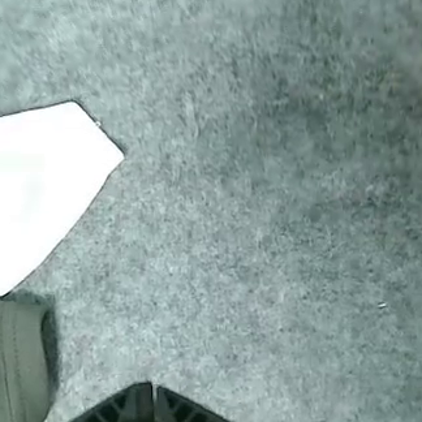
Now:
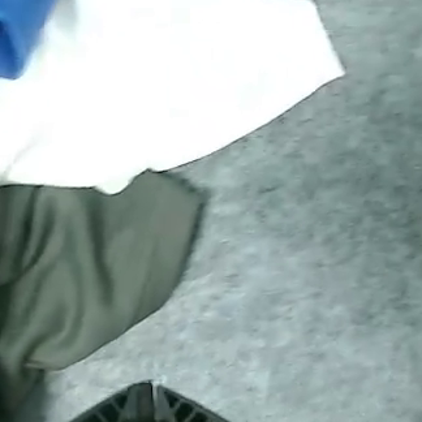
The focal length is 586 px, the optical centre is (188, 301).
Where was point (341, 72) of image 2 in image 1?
[123, 154]
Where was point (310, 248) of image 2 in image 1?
[159, 315]
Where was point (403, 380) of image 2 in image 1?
[285, 402]
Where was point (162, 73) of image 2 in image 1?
out of view
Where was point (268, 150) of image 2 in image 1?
[90, 242]
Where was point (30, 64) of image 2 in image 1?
out of view
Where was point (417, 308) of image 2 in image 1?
[273, 334]
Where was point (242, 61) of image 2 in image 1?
[31, 178]
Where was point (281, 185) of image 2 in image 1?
[113, 268]
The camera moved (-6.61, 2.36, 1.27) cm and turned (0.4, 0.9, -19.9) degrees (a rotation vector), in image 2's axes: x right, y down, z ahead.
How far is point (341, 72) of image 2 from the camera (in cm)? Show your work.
In image 1: (123, 154)
Lens distortion: small
Without the rotation = (123, 154) rotated by (-0.4, -0.9, 19.9) degrees = (167, 143)
Parallax in x = 167 − 341 = -174 px
Pixels from centre = 167 − 188 = -21 px
Depth = (focal length × move right − pixels from centre × move ahead) ÷ parallax = (586 × (-6.61) − (-21) × 1.27) ÷ (-174) = (-3873.46 − (-26.67)) ÷ (-174) = -3846.79 ÷ (-174) = 22.1 cm
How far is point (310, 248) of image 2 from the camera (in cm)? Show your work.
In image 1: (159, 315)
Lens distortion: small
Without the rotation = (159, 315) rotated by (-0.4, -0.9, 19.9) degrees = (146, 307)
Parallax in x = 146 − 310 = -164 px
Pixels from centre = 146 − 188 = -42 px
Depth = (focal length × move right − pixels from centre × move ahead) ÷ parallax = (586 × (-6.61) − (-42) × 1.27) ÷ (-164) = (-3873.46 − (-53.34)) ÷ (-164) = -3820.12 ÷ (-164) = 23.3 cm
